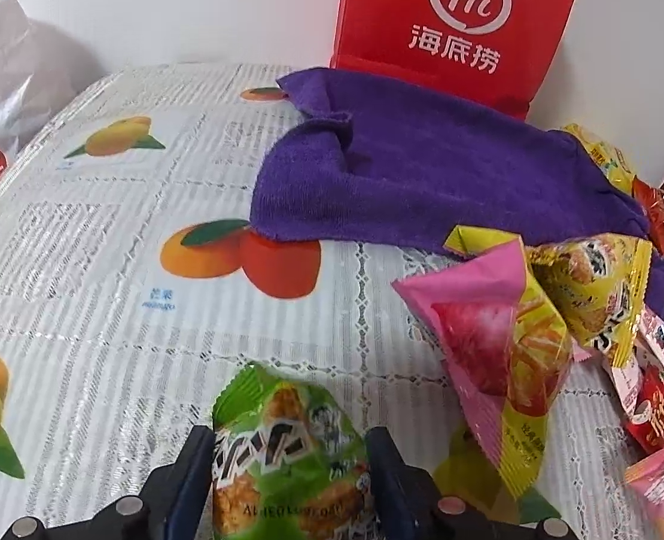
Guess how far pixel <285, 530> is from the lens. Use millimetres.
70 mm or so.
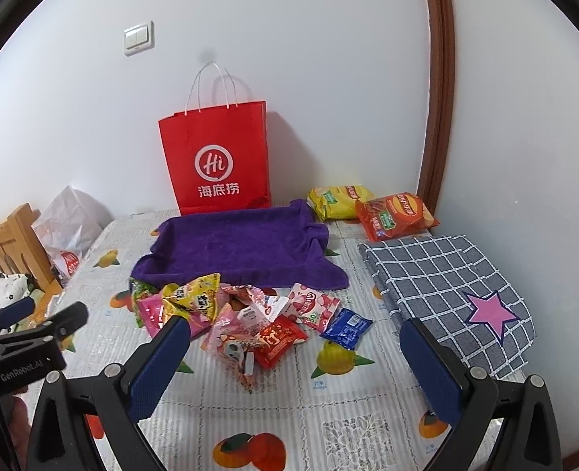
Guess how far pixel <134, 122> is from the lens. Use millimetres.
522 mm or so.
